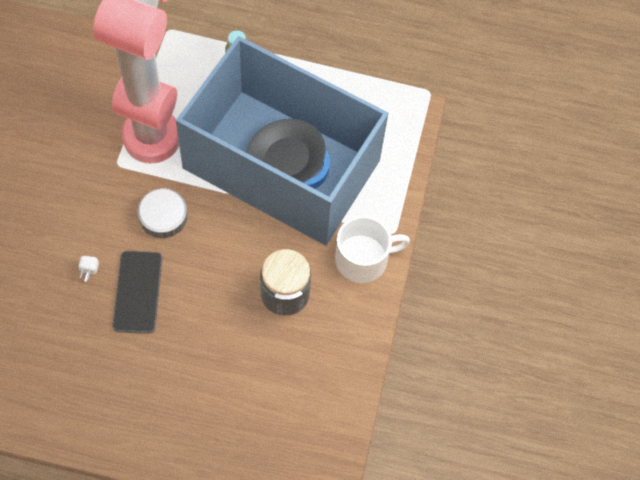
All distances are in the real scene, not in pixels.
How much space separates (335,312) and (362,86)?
0.461m

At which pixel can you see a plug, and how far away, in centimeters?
(88,266), 197.4 centimeters

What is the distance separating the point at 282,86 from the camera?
6.766 ft

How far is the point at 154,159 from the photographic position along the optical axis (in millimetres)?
2075

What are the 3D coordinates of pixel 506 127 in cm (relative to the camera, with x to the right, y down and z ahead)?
(46.2, -27.9, 286.3)

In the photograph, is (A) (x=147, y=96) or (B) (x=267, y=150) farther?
(B) (x=267, y=150)

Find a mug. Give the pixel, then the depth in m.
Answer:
(365,248), 2.033 m

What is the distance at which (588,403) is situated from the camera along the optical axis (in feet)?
8.429

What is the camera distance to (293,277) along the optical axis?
6.229 ft

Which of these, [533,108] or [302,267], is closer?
[302,267]

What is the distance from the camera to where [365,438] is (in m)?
1.893

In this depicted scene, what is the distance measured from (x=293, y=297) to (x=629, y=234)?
115.7 cm

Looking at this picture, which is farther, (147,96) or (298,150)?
(298,150)

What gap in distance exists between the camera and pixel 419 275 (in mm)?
2684

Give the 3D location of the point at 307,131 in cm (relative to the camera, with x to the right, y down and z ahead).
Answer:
(-2.2, -19.5, 207.7)

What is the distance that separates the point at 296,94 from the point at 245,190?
7.78 inches

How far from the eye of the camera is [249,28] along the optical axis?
2.957 m

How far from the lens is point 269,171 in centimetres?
190.8

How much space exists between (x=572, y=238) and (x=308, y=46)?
2.693ft
